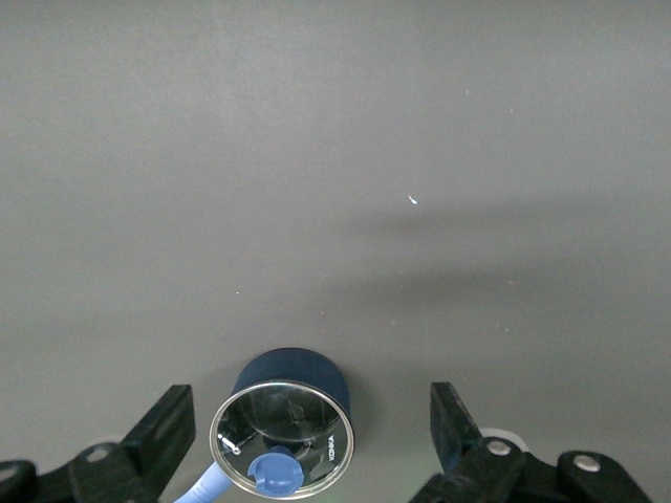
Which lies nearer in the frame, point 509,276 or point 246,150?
point 246,150

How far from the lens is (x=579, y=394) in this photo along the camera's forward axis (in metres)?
0.56

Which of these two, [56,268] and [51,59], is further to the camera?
[56,268]

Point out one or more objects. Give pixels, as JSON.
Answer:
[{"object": "blue saucepan", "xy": [294, 421]}]

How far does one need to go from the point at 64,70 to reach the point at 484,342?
59.2 centimetres

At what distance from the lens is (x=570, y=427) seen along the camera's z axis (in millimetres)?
573

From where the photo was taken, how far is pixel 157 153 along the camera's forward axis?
46.5cm

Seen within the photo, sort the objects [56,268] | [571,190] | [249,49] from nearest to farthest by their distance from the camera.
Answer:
[249,49]
[571,190]
[56,268]

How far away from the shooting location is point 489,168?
18.30 inches

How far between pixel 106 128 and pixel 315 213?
255 millimetres

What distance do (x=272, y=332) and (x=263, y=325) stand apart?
0.01 meters

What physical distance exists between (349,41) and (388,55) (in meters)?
0.04

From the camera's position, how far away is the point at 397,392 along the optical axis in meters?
0.56

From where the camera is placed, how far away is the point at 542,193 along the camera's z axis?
1.552ft

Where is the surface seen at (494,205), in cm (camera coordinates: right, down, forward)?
(18.3, -5.9, 47.8)

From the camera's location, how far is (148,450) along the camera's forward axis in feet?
0.38

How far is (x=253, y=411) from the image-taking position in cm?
50.4

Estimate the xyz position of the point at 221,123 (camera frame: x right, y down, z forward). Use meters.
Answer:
(-0.131, -0.149, 0.454)
